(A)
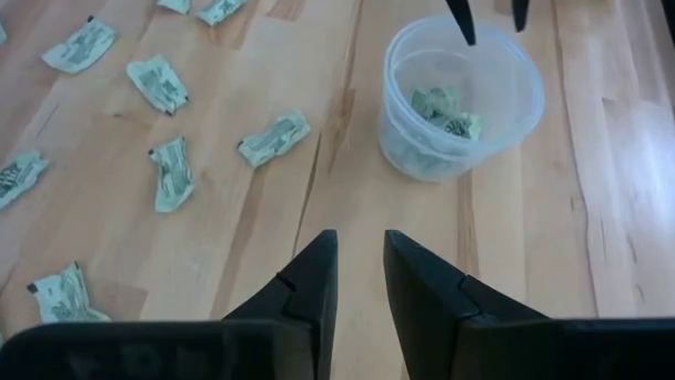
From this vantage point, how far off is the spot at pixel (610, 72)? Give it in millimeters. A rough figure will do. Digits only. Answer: 368
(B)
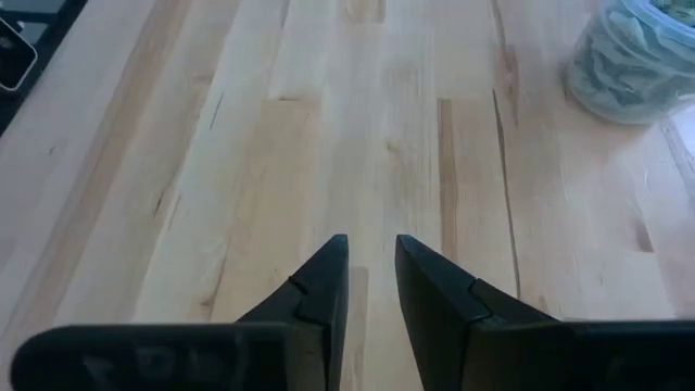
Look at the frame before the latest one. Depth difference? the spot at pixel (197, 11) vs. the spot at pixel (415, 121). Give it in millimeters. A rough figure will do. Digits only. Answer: 123
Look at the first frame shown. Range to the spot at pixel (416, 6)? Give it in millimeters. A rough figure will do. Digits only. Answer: 373
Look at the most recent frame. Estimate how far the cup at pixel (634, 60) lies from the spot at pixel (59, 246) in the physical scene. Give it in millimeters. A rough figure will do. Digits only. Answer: 367
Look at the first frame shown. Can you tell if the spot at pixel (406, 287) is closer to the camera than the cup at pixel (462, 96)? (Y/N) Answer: Y
